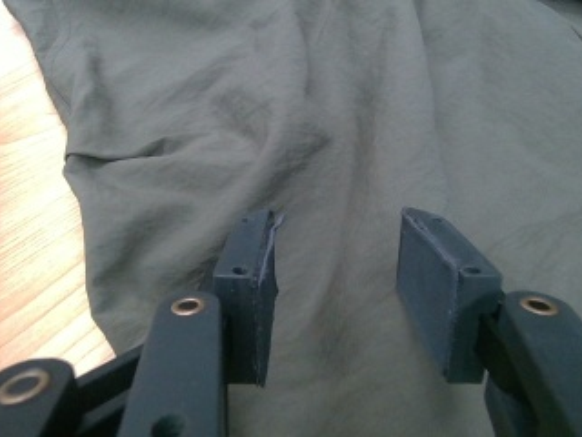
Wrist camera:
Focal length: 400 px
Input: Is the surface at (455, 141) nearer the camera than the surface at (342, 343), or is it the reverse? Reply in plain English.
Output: Should be the surface at (342, 343).
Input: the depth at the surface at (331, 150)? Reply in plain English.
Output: 17.5 cm or so.
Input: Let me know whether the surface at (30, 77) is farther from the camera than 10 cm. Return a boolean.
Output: True
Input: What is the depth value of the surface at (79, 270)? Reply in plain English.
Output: The depth is 16.6 cm.
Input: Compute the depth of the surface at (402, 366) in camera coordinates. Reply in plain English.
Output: Estimated at 10.9 cm.
